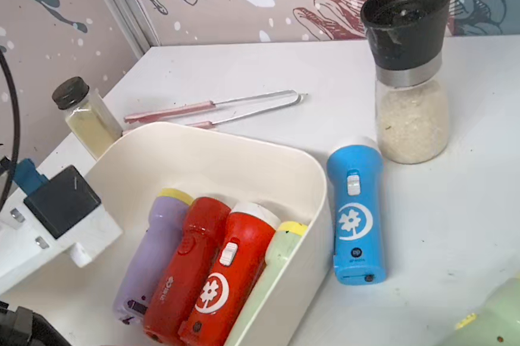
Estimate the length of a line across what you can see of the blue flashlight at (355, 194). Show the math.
Actual size ≈ 11.2 cm
Edge pixels: (354, 142), (358, 284)
Size in pixels = √((358 − 354)² + (284 − 142)²) = 142 px
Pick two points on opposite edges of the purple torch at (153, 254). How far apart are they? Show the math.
Actual size ≈ 12.2 cm
Edge pixels: (126, 323), (179, 190)
Size in pixels = √((179 − 126)² + (323 − 190)²) = 143 px
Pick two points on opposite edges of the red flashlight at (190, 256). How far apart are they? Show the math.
Actual size ≈ 12.0 cm
Edge pixels: (160, 341), (212, 198)
Size in pixels = √((212 − 160)² + (341 − 198)²) = 152 px
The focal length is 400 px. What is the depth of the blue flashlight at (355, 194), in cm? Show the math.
Depth = focal length × actual size / size in pixels = 400 × 11.2 / 142 = 31.5 cm
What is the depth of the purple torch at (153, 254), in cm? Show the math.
Depth = focal length × actual size / size in pixels = 400 × 12.2 / 143 = 34.1 cm
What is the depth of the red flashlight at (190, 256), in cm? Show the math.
Depth = focal length × actual size / size in pixels = 400 × 12.0 / 152 = 31.6 cm
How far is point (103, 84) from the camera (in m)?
0.75
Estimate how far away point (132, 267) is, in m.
0.35
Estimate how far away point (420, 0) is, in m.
0.29
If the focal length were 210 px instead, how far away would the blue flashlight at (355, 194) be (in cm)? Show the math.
Depth = focal length × actual size / size in pixels = 210 × 11.2 / 142 = 16.6 cm
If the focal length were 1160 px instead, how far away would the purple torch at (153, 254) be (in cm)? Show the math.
Depth = focal length × actual size / size in pixels = 1160 × 12.2 / 143 = 99.0 cm
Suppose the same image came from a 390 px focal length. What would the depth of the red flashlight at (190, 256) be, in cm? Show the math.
Depth = focal length × actual size / size in pixels = 390 × 12.0 / 152 = 30.8 cm
